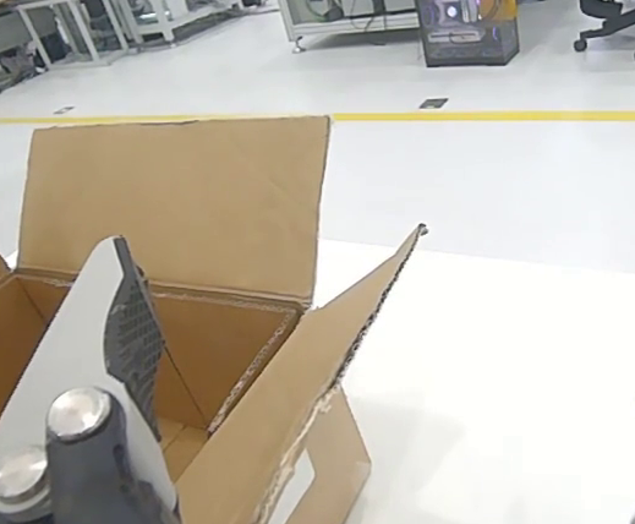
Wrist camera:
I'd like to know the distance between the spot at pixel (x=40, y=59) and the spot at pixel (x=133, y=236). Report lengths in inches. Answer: 236.9 inches
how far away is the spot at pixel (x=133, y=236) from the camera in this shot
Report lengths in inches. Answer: 18.3 inches
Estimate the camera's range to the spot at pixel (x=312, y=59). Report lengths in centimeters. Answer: 375.6 centimeters
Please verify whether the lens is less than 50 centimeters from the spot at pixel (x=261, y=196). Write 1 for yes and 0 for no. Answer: 1
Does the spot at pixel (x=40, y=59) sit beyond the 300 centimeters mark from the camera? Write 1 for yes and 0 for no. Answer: 1
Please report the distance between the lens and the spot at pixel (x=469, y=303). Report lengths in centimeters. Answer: 57.3 centimeters
